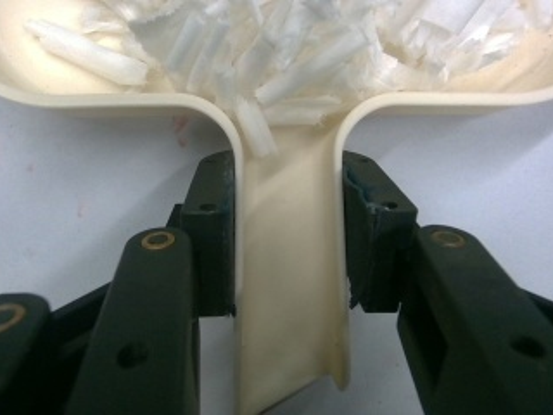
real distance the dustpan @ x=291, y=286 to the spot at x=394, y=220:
35 mm
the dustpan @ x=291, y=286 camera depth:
96 mm
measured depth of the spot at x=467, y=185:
111 mm
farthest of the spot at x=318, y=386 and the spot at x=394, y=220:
the spot at x=318, y=386
